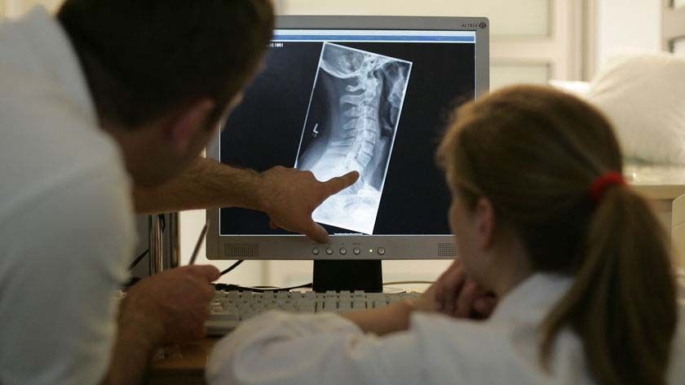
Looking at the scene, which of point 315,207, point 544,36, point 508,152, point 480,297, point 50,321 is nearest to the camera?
point 50,321

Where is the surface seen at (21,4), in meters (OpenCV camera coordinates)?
(-1.08, -0.63, 2.88)

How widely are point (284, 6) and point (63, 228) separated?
3.02 metres

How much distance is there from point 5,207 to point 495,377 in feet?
1.60

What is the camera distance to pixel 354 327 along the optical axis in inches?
42.4

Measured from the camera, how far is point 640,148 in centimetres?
232

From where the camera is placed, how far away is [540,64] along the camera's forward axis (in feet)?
12.0

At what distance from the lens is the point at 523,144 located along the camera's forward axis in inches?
37.0

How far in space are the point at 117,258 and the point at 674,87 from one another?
77.1 inches

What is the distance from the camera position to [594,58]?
11.8 feet

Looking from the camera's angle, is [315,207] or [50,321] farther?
[315,207]

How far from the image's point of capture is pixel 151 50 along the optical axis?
2.92 feet

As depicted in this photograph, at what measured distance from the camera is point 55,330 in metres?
0.80

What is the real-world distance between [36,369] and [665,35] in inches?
103

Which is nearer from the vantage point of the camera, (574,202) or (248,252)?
(574,202)

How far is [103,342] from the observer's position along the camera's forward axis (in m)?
0.86

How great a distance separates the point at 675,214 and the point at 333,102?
0.65 meters

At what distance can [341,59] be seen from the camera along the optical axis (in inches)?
65.6

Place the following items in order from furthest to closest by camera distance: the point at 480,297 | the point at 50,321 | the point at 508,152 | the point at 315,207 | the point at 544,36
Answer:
the point at 544,36, the point at 315,207, the point at 480,297, the point at 508,152, the point at 50,321

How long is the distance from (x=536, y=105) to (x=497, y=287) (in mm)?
221

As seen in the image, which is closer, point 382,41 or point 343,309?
point 343,309

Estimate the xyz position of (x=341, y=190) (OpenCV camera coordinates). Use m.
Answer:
(0.00, 0.00, 1.64)

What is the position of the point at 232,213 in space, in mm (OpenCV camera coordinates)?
(-215, 40, 1673)
